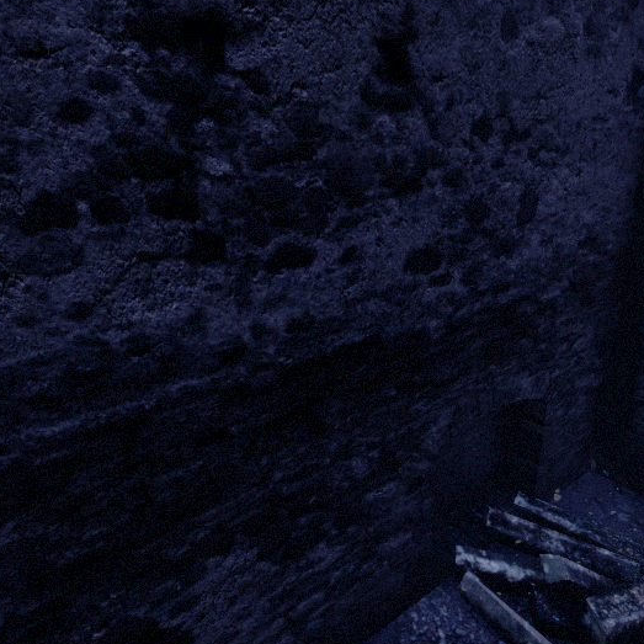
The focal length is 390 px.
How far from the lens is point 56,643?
5.67 ft

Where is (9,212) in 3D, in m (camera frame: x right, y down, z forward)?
(-1.06, -0.37, 1.26)

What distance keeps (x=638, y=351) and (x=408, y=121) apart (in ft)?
11.4

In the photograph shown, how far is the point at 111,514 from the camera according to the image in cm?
171

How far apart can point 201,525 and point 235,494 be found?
212 millimetres

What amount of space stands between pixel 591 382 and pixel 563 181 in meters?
2.18

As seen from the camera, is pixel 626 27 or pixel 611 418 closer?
pixel 626 27

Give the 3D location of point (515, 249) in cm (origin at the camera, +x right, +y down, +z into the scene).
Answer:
(133, -51, 279)

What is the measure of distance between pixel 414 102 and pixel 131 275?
161 centimetres

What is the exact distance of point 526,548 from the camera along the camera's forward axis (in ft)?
12.0

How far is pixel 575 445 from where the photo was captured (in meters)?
4.24

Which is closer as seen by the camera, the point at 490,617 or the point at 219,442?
the point at 219,442

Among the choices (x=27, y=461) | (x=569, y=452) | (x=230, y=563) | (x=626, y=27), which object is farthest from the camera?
(x=569, y=452)

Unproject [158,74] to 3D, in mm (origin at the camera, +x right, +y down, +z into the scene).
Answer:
(-603, -910, 1381)

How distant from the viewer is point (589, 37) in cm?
262

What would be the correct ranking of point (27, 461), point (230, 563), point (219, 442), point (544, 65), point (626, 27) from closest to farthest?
point (27, 461) → point (219, 442) → point (230, 563) → point (544, 65) → point (626, 27)

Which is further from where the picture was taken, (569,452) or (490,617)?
(569,452)

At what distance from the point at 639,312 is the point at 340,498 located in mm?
3391

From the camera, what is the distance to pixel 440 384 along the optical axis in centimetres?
273

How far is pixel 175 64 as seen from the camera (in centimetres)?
140

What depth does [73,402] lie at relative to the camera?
1515 millimetres

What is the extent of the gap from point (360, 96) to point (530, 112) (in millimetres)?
1340

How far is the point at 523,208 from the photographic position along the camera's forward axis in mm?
2723
